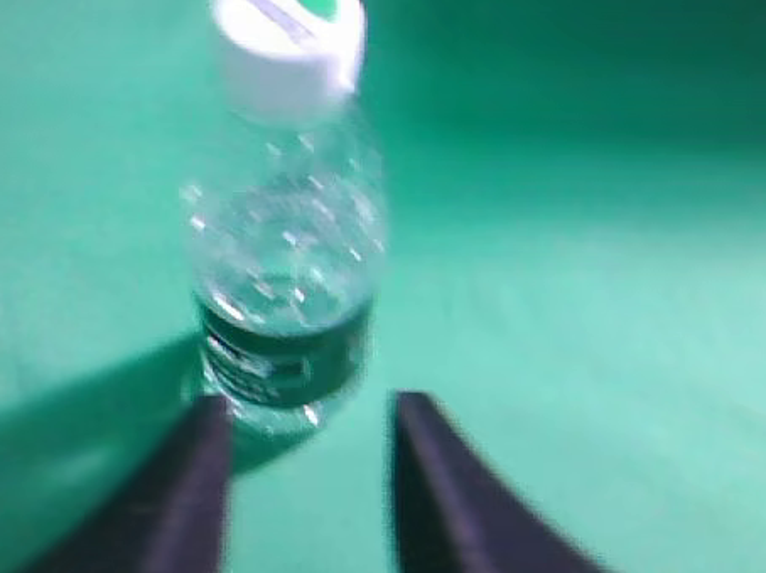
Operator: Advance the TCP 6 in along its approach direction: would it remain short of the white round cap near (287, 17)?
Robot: Nope
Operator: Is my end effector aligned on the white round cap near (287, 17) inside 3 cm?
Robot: Nope
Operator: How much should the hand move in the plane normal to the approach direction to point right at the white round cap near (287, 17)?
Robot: 0.2 in left; 2.1 in up
